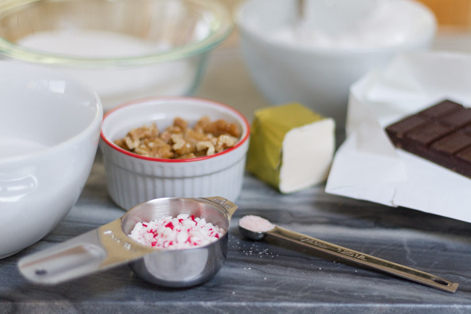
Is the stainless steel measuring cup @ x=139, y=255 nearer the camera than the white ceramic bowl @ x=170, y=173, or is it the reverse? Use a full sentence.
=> Comparing the stainless steel measuring cup @ x=139, y=255 with the white ceramic bowl @ x=170, y=173, the nearer to the camera is the stainless steel measuring cup.
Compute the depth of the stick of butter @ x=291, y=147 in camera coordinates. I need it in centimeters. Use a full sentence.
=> The stick of butter @ x=291, y=147 lies at roughly 50.4 cm from the camera.
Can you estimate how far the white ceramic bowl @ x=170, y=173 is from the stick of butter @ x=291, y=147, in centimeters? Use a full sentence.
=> The vector from the stick of butter @ x=291, y=147 to the white ceramic bowl @ x=170, y=173 has a length of 8.1 cm.
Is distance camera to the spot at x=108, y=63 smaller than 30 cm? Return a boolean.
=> false
